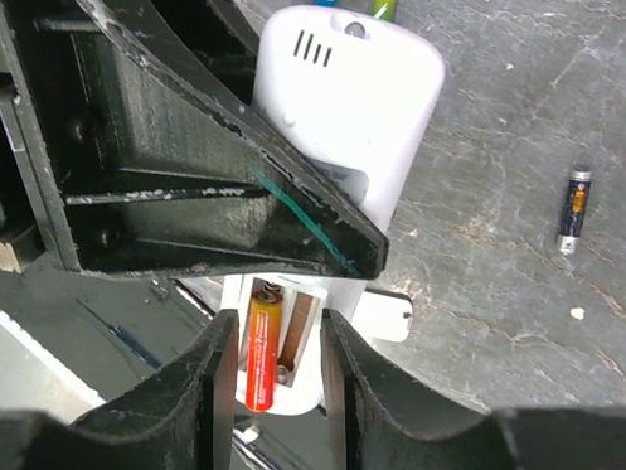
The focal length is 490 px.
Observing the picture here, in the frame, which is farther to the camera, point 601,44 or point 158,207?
point 601,44

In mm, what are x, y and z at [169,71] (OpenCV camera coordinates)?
(-30, -34, 102)

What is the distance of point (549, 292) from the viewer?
27.5 cm

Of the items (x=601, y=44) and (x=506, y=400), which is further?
(x=506, y=400)

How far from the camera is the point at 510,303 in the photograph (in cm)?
28.0

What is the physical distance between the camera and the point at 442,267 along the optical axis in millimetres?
283

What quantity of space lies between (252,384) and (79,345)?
0.238 meters

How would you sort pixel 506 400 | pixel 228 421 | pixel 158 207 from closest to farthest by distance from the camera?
pixel 228 421, pixel 158 207, pixel 506 400

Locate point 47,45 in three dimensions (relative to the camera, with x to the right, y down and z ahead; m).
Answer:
(-0.056, -0.040, 0.103)

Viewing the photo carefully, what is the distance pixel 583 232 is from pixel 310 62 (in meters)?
0.210

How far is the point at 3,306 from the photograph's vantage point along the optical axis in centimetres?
35.3

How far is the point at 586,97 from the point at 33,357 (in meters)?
0.397

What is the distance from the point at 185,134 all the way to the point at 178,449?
0.259 ft

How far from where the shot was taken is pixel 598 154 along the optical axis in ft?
0.837

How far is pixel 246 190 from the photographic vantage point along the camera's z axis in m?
0.120

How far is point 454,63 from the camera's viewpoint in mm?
259

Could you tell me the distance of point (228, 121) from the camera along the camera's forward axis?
109 mm

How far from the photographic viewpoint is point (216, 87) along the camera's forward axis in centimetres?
11.1

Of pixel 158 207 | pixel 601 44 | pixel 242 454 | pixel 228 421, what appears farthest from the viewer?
pixel 242 454

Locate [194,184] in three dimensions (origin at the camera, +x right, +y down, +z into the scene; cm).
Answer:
(-2.9, -1.2, 12.1)

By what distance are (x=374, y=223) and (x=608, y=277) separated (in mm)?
198

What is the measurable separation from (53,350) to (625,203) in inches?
14.91

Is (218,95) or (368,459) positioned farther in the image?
(218,95)
